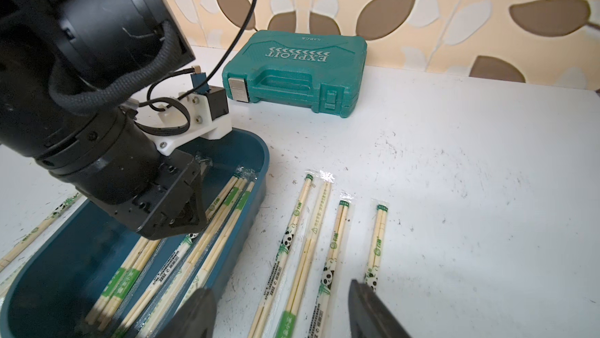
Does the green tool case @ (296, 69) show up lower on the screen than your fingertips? no
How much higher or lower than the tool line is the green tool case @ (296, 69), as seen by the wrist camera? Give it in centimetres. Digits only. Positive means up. +5.6
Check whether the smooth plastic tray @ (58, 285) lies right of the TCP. no
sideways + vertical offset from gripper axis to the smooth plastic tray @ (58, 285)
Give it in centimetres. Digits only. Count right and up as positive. (-21.3, -10.3)
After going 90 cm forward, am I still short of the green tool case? no
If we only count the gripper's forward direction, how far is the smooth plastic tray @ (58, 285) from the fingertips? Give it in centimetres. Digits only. 8.8
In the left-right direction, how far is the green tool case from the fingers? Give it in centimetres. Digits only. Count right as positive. +3.0
